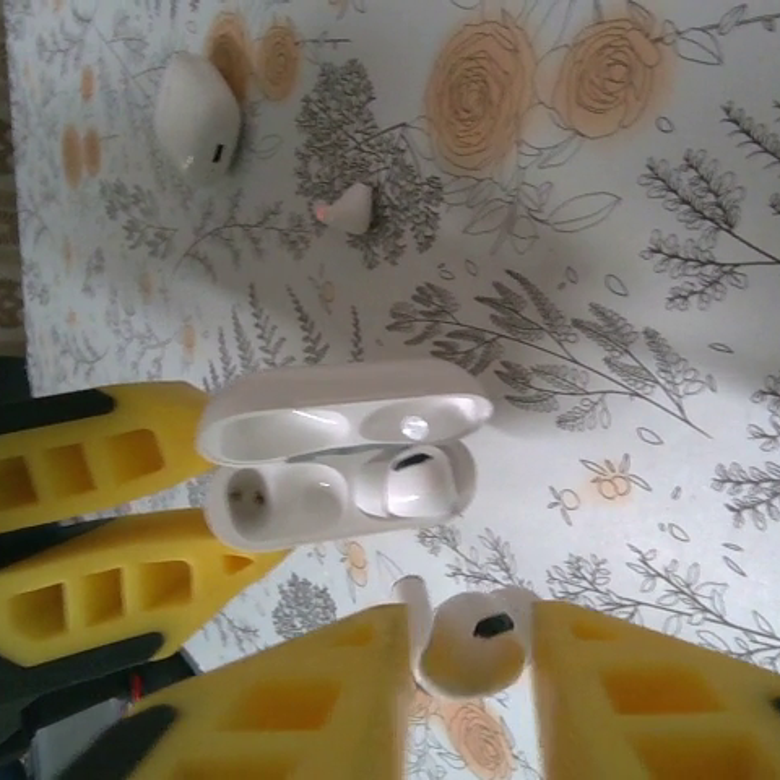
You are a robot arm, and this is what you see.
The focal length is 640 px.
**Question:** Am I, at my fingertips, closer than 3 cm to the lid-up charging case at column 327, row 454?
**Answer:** no

